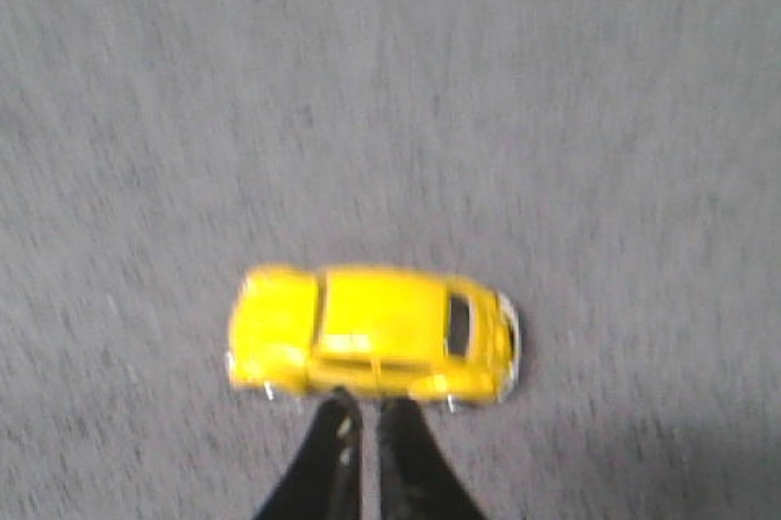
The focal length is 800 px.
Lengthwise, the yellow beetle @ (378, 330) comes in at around 11.1 centimeters.
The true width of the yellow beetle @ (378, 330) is 4.9 centimeters.
